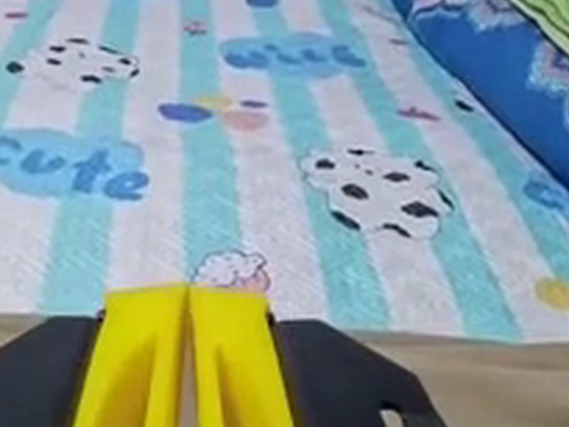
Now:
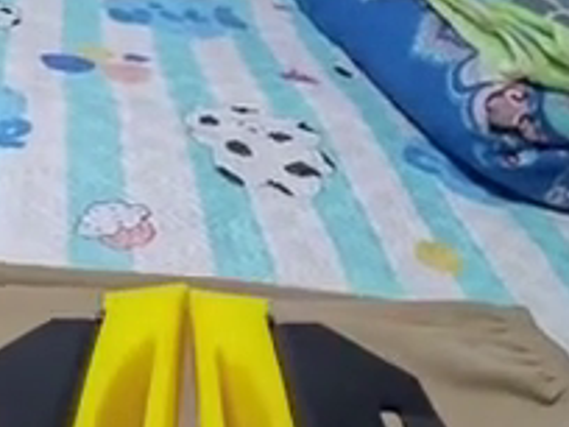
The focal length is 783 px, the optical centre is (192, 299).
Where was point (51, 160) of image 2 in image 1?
[168, 211]
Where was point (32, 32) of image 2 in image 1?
[150, 82]
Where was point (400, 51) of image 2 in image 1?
[517, 82]
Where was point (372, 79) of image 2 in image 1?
[492, 112]
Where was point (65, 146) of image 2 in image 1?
[182, 197]
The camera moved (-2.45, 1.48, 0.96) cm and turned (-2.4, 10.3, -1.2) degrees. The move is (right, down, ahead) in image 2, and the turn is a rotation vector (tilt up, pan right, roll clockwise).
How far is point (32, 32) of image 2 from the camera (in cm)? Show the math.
Match in image 1: (150, 82)
Lens distortion: too large to triangulate
Estimated depth ≈ 106.9 cm
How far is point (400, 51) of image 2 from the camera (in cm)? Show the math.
Match in image 1: (517, 82)
Lens distortion: too large to triangulate
Estimated depth ≈ 106.7 cm
